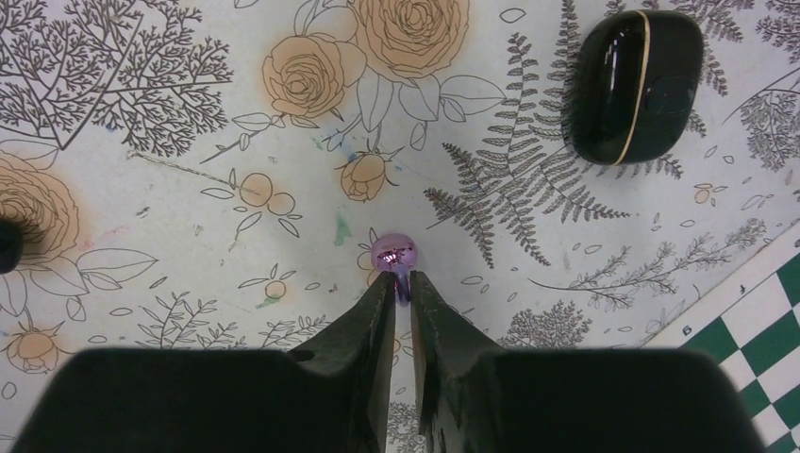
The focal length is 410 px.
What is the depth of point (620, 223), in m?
0.188
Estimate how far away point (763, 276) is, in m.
0.221
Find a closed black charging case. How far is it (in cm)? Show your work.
Position in the image: (634, 85)
Opposite edges: (574, 75), (694, 99)
Size in the image = sqrt((694 - 574)^2 + (99 - 75)^2) = 122 px
Actual size: about 4.3 cm
Depth = focal length * actual size / size in the image = 410 * 4.3 / 122 = 14.5 cm
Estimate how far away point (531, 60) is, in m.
0.150
